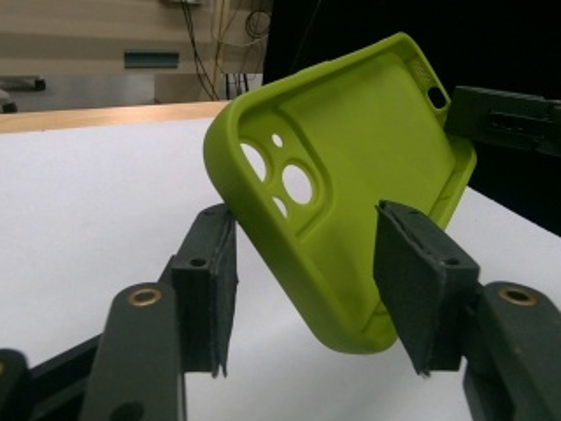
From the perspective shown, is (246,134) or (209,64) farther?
(209,64)

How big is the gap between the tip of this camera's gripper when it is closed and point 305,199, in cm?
25.4

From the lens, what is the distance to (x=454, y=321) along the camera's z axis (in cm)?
7.4

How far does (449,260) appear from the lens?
0.244 feet

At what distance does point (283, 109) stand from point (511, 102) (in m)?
0.123

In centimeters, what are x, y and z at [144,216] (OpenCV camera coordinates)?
(-10.6, 0.5, 29.3)

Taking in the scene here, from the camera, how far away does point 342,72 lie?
167 millimetres

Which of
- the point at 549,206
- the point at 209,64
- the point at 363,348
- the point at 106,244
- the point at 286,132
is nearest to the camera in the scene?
the point at 363,348

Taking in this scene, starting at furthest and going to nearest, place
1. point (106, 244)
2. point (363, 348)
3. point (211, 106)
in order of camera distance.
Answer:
point (211, 106) > point (106, 244) > point (363, 348)

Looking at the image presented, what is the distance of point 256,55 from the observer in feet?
5.409

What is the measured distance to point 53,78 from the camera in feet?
6.494

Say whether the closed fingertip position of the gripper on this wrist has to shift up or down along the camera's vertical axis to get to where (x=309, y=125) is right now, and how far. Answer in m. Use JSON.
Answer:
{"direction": "up", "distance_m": 0.037}

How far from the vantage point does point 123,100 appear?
77.58 inches

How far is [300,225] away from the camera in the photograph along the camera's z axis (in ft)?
0.378

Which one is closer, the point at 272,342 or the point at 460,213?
the point at 272,342

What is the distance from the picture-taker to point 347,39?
1.378 meters

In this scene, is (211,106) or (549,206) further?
(549,206)

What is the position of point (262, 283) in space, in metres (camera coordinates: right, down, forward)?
(-0.013, 0.050, 0.263)

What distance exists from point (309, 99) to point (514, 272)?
0.959 feet

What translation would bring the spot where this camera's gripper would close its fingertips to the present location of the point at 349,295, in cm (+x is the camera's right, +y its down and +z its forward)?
(1.5, 1.8, 0.2)

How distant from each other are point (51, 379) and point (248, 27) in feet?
5.516

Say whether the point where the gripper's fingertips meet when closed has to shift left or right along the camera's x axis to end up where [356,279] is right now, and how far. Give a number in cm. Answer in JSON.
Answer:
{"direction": "right", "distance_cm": 1.8}

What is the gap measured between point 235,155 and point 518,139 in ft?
0.516

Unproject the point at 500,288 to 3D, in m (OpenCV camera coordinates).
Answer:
(0.040, 0.014, 0.069)

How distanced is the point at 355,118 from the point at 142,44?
142.8cm

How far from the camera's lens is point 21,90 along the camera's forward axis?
176.3cm
